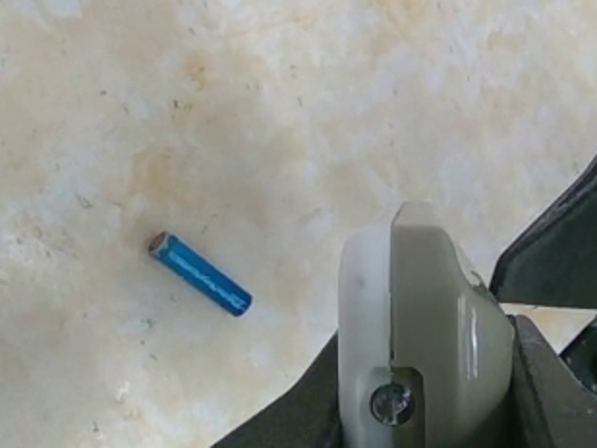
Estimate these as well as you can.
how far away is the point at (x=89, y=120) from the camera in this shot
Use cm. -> 30.5 cm.
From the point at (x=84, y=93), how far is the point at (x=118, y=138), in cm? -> Estimated: 1.9 cm.
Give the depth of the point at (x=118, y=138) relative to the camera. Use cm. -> Depth: 31.1 cm.
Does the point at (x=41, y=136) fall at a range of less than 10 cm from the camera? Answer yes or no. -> No.
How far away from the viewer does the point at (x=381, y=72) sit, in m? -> About 0.400 m.
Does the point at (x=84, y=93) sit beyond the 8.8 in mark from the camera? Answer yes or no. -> Yes.
